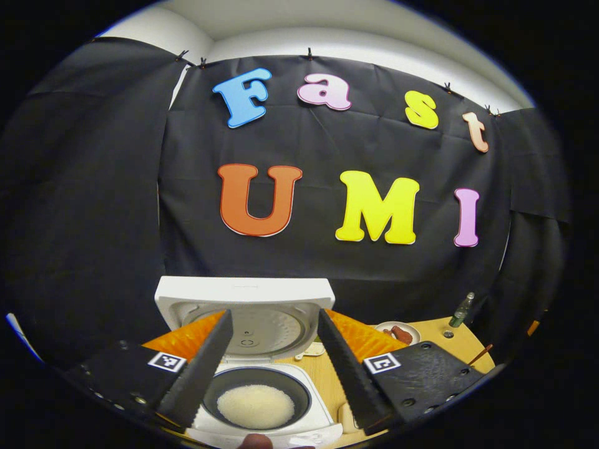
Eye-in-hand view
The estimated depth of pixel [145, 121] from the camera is 492 mm.
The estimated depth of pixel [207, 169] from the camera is 677 mm.
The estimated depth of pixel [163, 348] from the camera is 72 mm.
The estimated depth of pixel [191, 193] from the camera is 678 mm.
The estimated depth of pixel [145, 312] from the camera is 565 mm.
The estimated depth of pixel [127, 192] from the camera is 504 mm.
